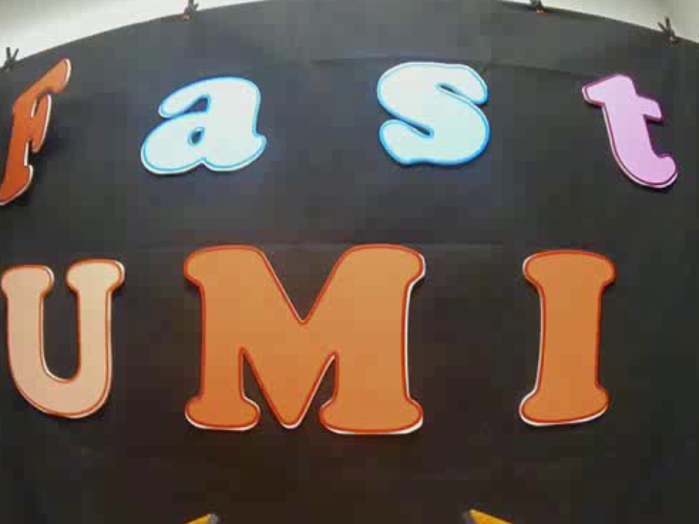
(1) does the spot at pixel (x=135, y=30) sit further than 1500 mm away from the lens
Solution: nope
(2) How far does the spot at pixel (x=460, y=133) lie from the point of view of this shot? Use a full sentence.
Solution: The spot at pixel (x=460, y=133) is at a depth of 671 mm.
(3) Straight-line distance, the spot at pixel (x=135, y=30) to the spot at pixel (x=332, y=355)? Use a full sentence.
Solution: The distance of the spot at pixel (x=135, y=30) from the spot at pixel (x=332, y=355) is about 774 mm.
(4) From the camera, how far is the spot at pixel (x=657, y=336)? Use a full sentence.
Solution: The spot at pixel (x=657, y=336) appears at a camera distance of 618 mm.
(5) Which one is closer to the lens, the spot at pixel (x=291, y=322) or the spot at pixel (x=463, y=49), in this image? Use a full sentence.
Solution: Of the spot at pixel (x=291, y=322) and the spot at pixel (x=463, y=49), nearest the camera position is the spot at pixel (x=291, y=322).
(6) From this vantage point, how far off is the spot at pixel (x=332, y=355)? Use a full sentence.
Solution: The distance from the camera to the spot at pixel (x=332, y=355) is 602 mm.
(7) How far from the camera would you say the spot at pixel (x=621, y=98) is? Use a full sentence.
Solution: Looking through the camera, the spot at pixel (x=621, y=98) is about 698 mm away.
